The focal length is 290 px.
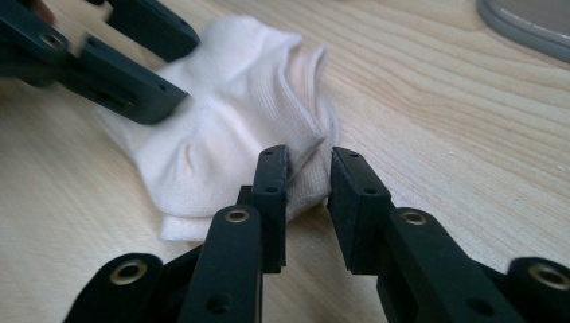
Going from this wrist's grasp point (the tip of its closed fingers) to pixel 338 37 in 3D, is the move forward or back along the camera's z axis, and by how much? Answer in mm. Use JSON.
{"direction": "forward", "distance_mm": 48}

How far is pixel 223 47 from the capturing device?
0.412 ft

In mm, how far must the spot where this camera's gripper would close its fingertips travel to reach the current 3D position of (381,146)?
37

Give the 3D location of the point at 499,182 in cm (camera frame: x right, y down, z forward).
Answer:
(8.3, 0.8, 11.2)

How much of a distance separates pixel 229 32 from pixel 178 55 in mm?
37

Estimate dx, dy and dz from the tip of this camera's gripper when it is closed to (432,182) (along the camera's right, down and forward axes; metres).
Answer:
(0.049, 0.002, 0.002)

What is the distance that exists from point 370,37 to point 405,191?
91mm

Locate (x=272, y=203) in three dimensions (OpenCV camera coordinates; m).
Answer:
(-0.003, 0.010, 0.068)

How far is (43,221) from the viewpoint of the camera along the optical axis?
0.391ft

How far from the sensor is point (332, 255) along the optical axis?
0.104 meters

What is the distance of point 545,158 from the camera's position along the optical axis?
116mm

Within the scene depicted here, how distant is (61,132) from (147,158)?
0.241ft

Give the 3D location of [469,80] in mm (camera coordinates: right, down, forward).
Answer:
(88, -39, 138)

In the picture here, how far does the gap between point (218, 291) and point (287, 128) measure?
57 millimetres

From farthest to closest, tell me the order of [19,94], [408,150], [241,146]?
[19,94] > [408,150] > [241,146]

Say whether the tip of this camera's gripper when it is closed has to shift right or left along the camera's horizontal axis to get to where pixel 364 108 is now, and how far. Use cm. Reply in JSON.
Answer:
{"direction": "right", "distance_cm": 2.8}

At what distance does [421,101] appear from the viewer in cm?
13.4

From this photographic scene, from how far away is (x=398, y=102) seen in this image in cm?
13.5

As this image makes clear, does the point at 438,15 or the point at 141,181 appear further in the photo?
the point at 438,15

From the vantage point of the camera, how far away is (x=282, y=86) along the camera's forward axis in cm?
9.3

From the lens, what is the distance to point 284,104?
0.305 ft

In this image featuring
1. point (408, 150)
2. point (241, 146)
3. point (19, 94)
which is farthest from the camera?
point (19, 94)

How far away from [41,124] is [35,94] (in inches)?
0.92

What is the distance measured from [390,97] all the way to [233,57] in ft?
0.243

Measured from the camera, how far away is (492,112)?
128 mm

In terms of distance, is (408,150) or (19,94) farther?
(19,94)
